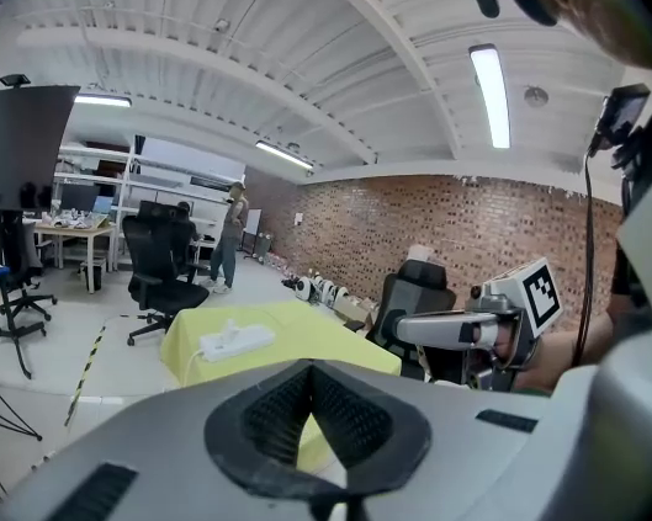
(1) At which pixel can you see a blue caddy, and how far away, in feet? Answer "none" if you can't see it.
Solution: none
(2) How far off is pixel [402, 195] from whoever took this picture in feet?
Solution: 9.0 feet.
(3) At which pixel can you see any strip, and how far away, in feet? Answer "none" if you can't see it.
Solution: [237, 339], 1.5 feet
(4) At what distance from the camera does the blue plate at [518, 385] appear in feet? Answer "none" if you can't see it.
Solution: none
